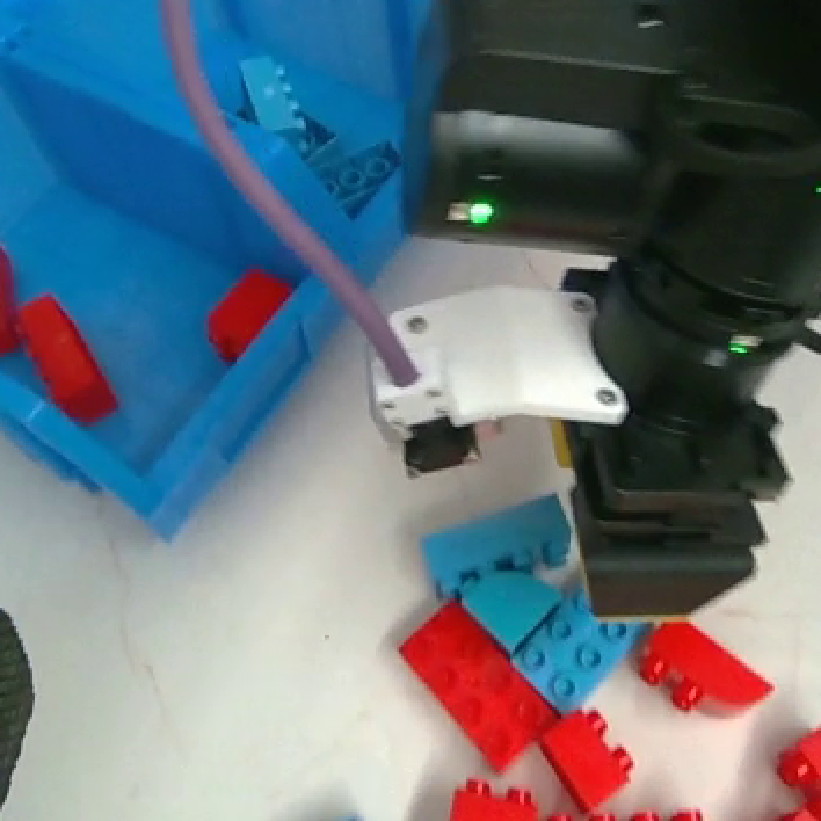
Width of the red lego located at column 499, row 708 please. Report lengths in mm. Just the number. 30
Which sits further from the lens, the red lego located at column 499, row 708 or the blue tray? blue tray
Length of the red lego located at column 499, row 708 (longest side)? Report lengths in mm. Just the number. 62
